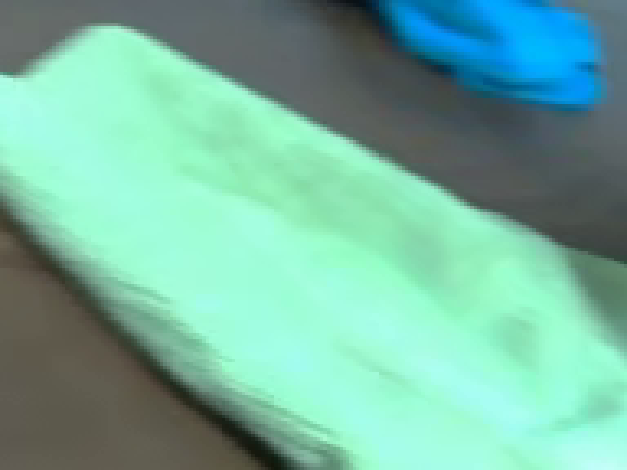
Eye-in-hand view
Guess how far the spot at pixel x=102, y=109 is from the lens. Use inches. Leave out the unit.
17.2

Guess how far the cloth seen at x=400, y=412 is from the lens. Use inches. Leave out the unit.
14.9

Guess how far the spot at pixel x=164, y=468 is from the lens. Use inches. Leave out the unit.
12.5

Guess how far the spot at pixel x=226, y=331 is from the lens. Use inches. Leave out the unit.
14.3

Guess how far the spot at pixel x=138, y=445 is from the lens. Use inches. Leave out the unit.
12.6

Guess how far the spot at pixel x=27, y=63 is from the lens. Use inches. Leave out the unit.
18.6

